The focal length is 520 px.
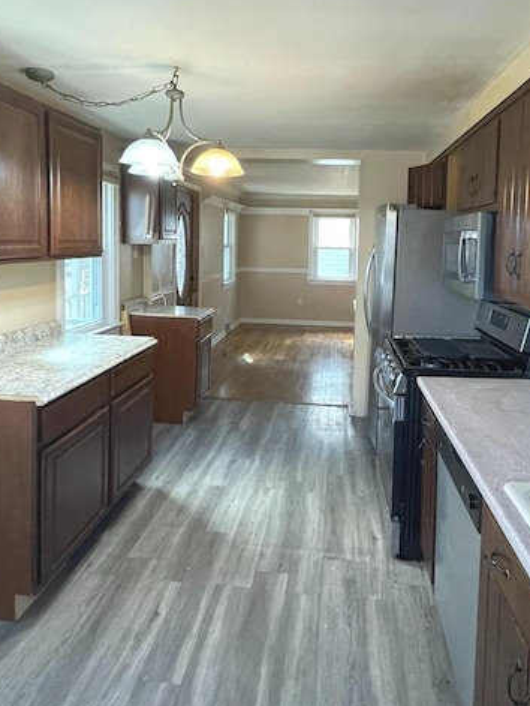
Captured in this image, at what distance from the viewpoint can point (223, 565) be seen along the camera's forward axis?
274cm

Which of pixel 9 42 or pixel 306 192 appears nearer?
pixel 9 42

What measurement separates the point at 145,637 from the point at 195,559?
53 cm

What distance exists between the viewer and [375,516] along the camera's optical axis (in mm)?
3199

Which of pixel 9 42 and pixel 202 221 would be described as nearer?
pixel 9 42

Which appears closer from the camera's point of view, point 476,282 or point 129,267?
point 476,282

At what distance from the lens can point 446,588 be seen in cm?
207

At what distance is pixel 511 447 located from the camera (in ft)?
5.48

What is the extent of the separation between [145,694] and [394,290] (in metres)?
2.43

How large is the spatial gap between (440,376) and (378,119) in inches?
76.6

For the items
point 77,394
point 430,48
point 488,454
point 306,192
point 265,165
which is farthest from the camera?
point 306,192

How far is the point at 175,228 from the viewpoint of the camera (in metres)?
5.09

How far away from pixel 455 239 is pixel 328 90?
112cm

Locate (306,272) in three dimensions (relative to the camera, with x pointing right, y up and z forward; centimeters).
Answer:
(78, 156, 938)

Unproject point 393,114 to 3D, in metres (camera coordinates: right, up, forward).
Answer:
(0.87, 1.63, 3.25)

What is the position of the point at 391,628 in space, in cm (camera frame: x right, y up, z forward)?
(53, -111, 232)

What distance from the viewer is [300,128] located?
375 cm

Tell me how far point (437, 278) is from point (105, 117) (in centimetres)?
260

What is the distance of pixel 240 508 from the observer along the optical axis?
10.8ft

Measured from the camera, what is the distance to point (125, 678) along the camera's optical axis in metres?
2.09

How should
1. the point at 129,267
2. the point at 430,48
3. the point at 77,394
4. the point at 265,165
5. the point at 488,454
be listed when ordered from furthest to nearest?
1. the point at 265,165
2. the point at 129,267
3. the point at 77,394
4. the point at 430,48
5. the point at 488,454

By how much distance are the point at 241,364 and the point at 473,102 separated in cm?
454

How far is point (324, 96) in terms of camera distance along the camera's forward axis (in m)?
2.88
